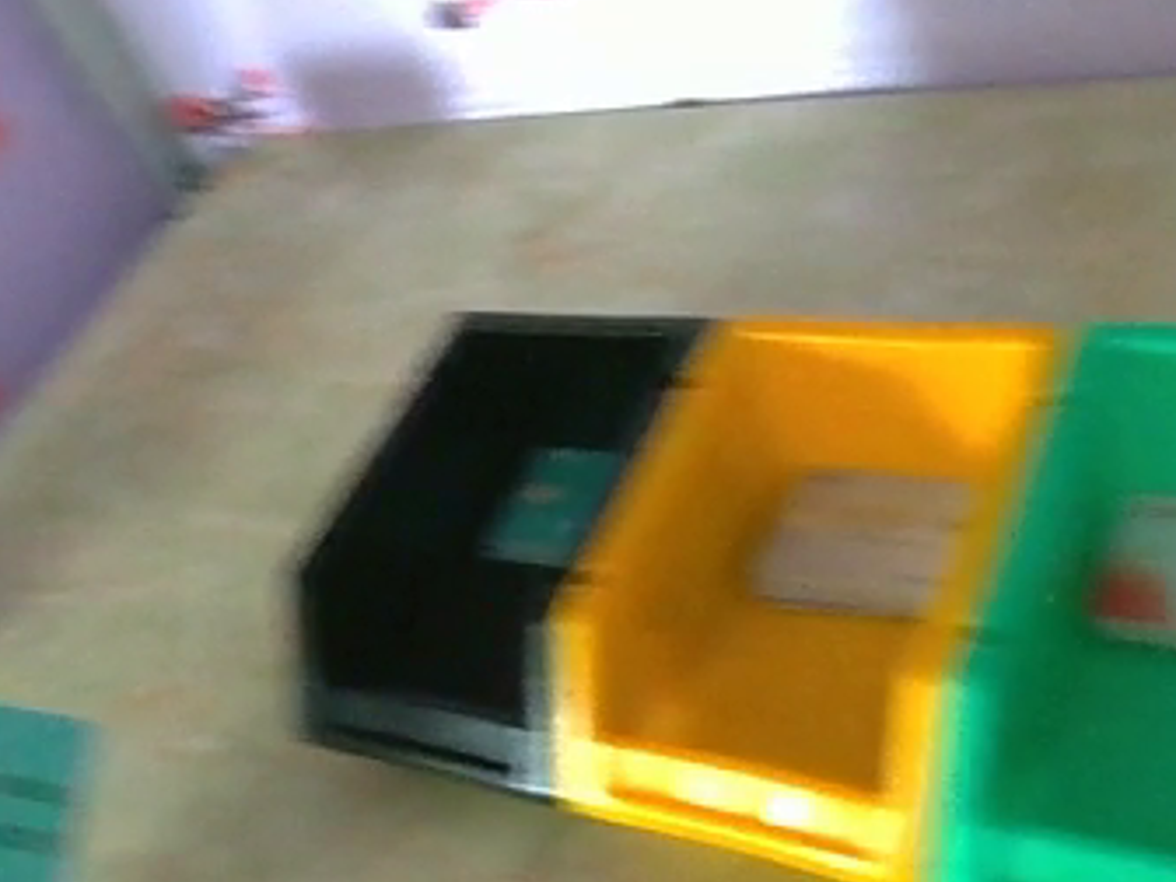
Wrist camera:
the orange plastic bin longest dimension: 18.4cm
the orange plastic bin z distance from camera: 47.4cm
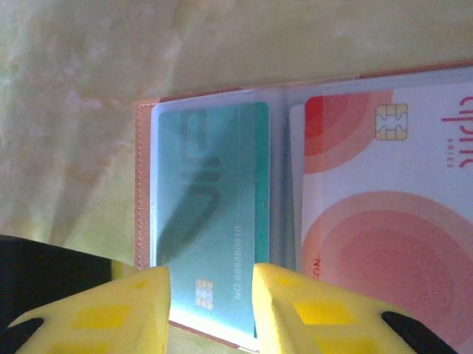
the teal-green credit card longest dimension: 9.1cm
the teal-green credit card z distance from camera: 13.3cm
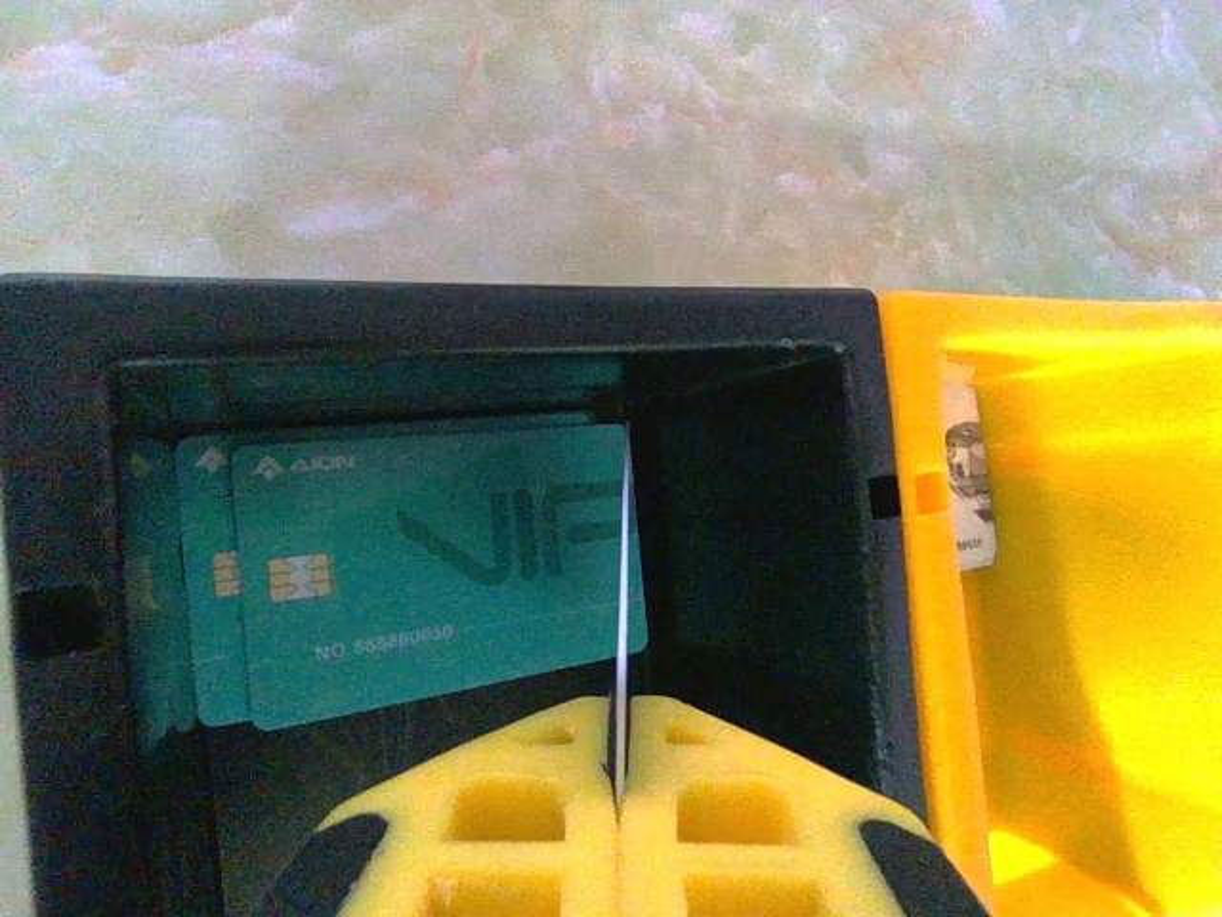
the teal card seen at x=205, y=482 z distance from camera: 13.9cm
